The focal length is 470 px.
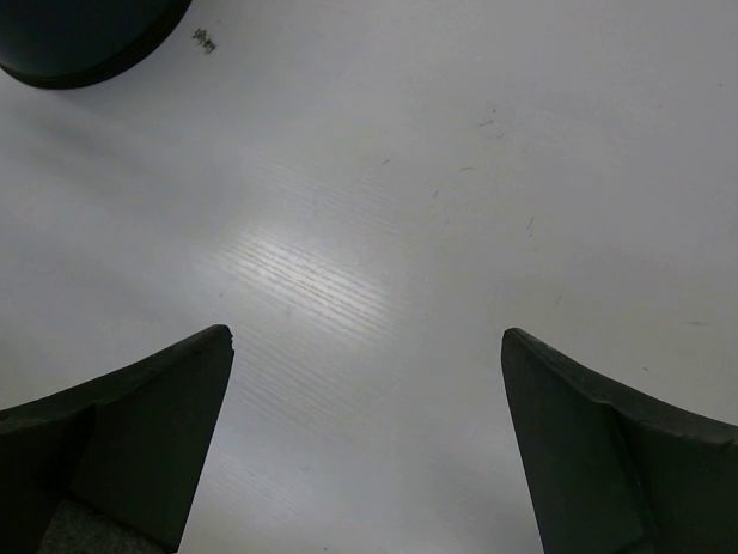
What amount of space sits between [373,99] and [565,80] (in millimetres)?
145

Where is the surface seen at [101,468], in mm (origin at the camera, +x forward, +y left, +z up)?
(84, 48, -34)

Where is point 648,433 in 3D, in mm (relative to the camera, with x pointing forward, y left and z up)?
(68, -42, -23)

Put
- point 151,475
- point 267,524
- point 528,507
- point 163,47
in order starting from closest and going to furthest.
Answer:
point 151,475 < point 528,507 < point 267,524 < point 163,47

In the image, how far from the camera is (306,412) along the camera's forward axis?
326 millimetres

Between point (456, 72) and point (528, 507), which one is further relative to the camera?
point (456, 72)

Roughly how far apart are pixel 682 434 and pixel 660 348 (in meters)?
0.268

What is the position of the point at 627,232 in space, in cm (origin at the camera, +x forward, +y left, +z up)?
(31.1, -17.5, 3.0)

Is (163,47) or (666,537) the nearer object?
(666,537)

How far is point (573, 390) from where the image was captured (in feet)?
0.302

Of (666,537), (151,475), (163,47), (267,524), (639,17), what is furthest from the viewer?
(163,47)

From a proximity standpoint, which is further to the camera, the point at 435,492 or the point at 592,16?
the point at 592,16

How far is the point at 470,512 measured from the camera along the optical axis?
293 mm

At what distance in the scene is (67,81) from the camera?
427 millimetres

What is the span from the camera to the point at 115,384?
0.097 meters

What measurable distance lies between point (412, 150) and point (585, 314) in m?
0.171

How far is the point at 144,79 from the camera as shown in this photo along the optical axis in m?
0.417

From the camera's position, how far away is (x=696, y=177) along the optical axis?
0.311 metres

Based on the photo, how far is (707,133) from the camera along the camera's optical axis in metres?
0.316

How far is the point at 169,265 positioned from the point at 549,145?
302mm

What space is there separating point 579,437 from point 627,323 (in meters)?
0.245

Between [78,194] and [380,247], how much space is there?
0.268 metres

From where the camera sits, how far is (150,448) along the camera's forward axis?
100 mm
